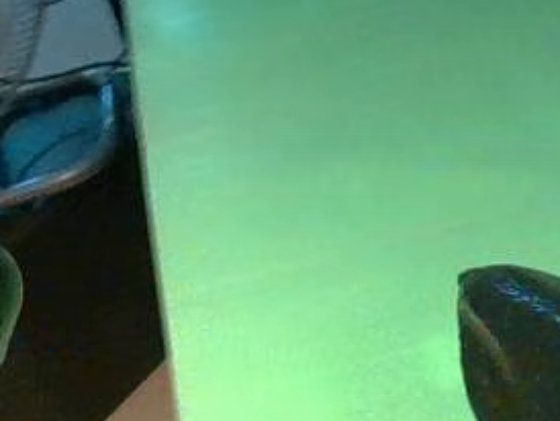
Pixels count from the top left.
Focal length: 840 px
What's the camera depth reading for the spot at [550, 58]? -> 41.4 cm
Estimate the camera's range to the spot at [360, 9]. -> 48.5 cm
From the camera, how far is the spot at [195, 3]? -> 53.5 cm
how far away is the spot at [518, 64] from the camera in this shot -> 41.5 cm
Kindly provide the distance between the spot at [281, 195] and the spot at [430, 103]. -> 8.7 cm
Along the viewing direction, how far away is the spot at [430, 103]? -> 40.6 cm
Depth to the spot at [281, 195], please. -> 37.7 cm
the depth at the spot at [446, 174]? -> 36.6 cm
